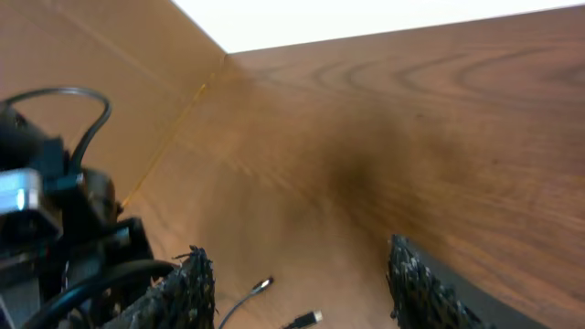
Input: Work out how far pixel (197,48) is from the camera's viewpoint. (Unit: mm)
Output: 969 millimetres
Input: What is the depth value of pixel (285,249)? (Unit: mm)
Output: 449 millimetres
Input: Identify the one closer to the camera: pixel (23,200) or pixel (277,290).
Output: pixel (23,200)
Input: Distance of pixel (197,48) relative to pixel (23,200)? (Unit: mm)
Output: 929 millimetres
Input: how far is pixel (294,201) from pixel (285,249) in real life
(Unit: mm)
Output: 78 millimetres
Input: what is distance of pixel (476,14) to the camera
(Unit: mm)
Output: 428 millimetres
Input: depth from camera for pixel (266,289)
(Unit: mm)
Output: 434 millimetres
Input: Less than 1100 millimetres from the camera: is that where pixel (294,201) is? (yes/no)
Output: yes
